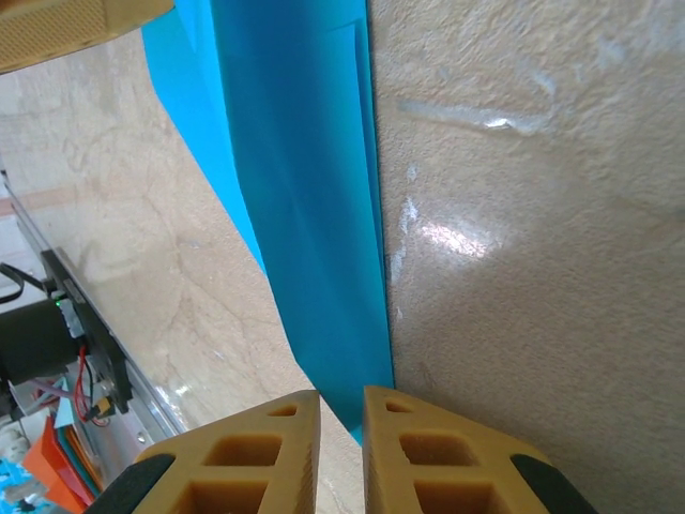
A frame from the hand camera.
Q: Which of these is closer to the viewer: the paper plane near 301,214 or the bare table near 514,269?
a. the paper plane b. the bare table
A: b
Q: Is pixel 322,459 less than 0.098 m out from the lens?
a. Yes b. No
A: b
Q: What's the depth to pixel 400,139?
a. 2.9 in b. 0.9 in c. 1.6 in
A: a
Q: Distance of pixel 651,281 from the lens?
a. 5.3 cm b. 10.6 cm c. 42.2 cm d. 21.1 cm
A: a
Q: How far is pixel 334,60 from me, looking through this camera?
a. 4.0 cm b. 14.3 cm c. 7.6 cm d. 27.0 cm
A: c
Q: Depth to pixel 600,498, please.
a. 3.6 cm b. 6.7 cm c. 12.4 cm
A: b
